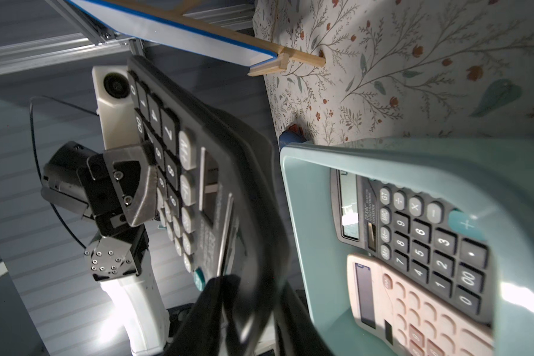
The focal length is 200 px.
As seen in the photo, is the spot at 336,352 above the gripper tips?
No.

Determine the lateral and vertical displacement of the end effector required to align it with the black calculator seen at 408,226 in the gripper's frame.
Move the gripper 5.9 inches right and 1.5 inches down.

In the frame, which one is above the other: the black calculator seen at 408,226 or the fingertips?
In the frame, the black calculator seen at 408,226 is above the fingertips.

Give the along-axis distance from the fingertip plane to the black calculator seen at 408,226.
The black calculator seen at 408,226 is 3.5 inches ahead.

